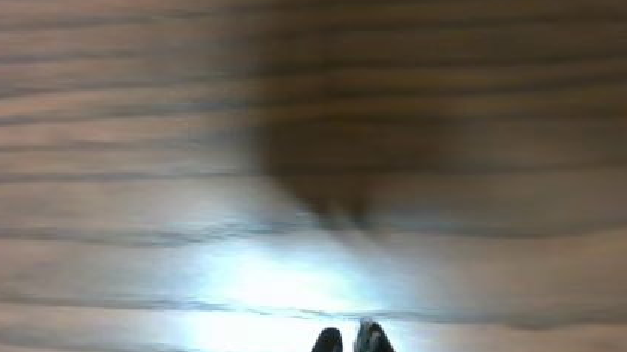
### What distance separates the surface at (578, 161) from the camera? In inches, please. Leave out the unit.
4.5

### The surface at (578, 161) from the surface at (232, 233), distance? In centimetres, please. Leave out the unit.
8.7

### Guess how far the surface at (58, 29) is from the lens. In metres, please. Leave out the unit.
0.115

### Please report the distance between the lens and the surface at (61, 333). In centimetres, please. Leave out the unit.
13.3

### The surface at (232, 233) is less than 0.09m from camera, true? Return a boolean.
False

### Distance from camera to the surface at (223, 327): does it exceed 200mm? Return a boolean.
False

